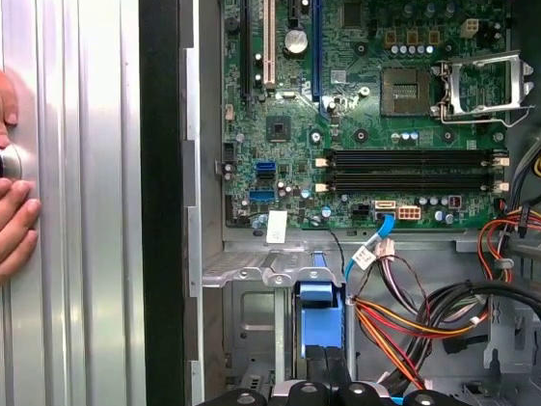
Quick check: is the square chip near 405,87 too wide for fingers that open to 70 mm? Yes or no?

No.

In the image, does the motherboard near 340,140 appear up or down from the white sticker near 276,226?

Up.

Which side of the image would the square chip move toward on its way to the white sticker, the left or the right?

Left.

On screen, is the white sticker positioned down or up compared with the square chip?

Down.

